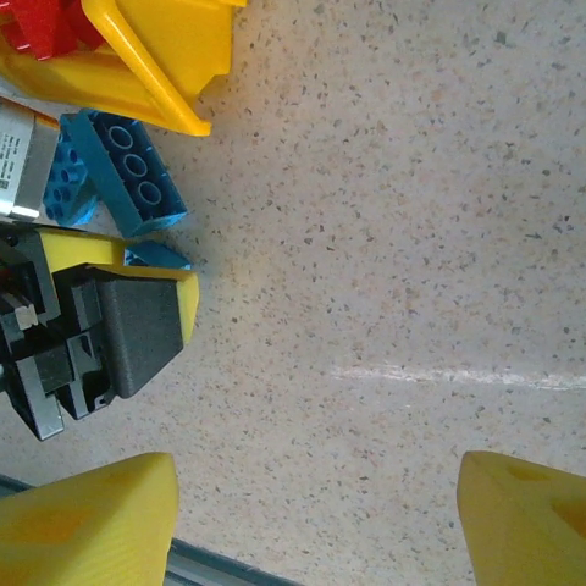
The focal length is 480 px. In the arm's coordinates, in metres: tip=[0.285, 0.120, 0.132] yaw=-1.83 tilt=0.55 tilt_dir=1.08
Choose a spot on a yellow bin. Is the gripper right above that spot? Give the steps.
Yellow bin: at (165, 49)
Going straight down, the gripper lands at: (472, 294)
Offset right in the image ≈ -0.109 m
Offset up in the image ≈ 0.093 m
Image right, in the arm's axes = (cos(yaw), sin(yaw)) = (cos(-1.83), sin(-1.83)) = (-0.256, -0.967)
Image up, in the arm's axes = (-sin(yaw), cos(yaw)) = (0.967, -0.256)
Move = offset right × image right + offset up × image up = -0.109 × (-0.256, -0.967) + 0.093 × (0.967, -0.256) = (0.118, 0.082) m
New position = tip + move = (0.285, 0.120) + (0.118, 0.082) = (0.403, 0.202) m
Distance to move = √(0.118² + 0.082²) = 0.144 m
Lined up (within 0.02 m)? 0.144 ≥ 0.02, so no
